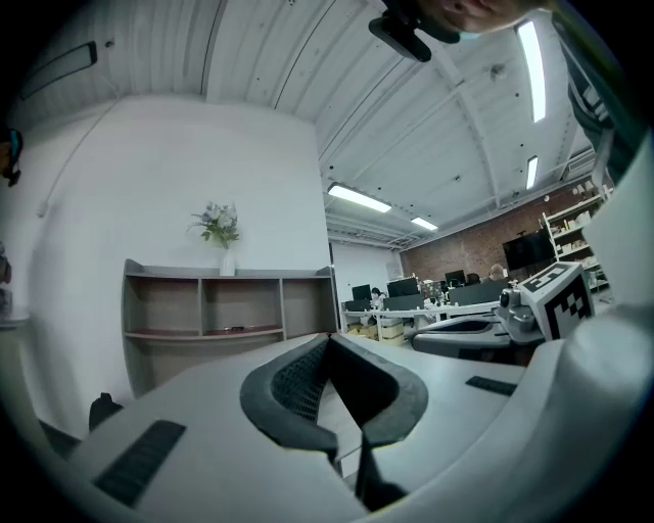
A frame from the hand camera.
Let me know the depth of the spot at [403, 175]. -> The range from the camera to the spot at [403, 175] is 2.96 m.
What depth does the camera see the spot at [288, 219] at? -> From the look of it, the spot at [288, 219] is 1.08 m from the camera.
Compute the depth of the spot at [265, 299] in camera coordinates. -> From the lens, the spot at [265, 299] is about 0.84 m away.
Find the distance between the spot at [381, 128] and the camera. -> The camera is separated from the spot at [381, 128] by 1.92 m.
The spot at [348, 130] and the spot at [370, 259]: which is further from the camera? -> Ranking the spot at [348, 130] and the spot at [370, 259] by depth, the farther comes out as the spot at [370, 259].
Say the depth of the spot at [429, 299]. -> The camera is separated from the spot at [429, 299] by 2.84 m.
Please estimate how far the spot at [370, 259] lies from the spot at [381, 128]. -> The estimated distance from the spot at [381, 128] to the spot at [370, 259] is 4.70 m.
